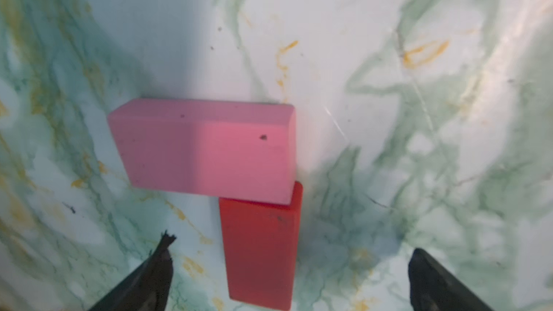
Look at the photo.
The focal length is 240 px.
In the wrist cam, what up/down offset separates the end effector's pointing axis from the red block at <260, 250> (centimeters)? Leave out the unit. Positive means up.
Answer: 0.2
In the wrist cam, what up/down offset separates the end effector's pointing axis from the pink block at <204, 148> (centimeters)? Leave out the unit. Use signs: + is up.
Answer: 4.6
